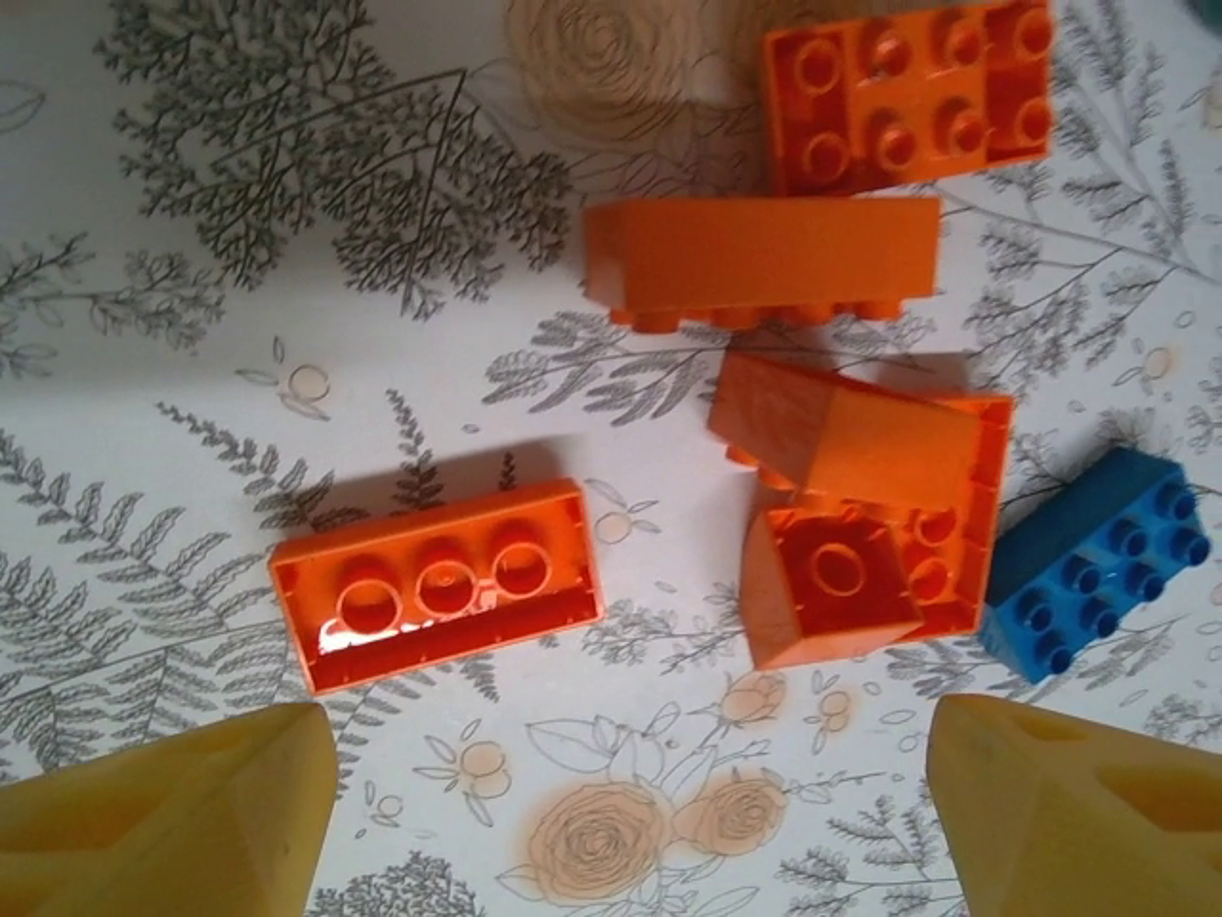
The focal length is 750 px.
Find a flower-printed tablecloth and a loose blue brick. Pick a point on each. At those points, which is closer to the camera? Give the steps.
Flower-printed tablecloth: at (289, 251), depth ~ 14.2 cm
Loose blue brick: at (1098, 575), depth ~ 19.0 cm
Comparison: 14.2 < 19.0
Answer: flower-printed tablecloth
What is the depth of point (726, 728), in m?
0.201
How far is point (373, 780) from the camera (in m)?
0.177
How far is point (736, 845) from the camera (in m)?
0.213
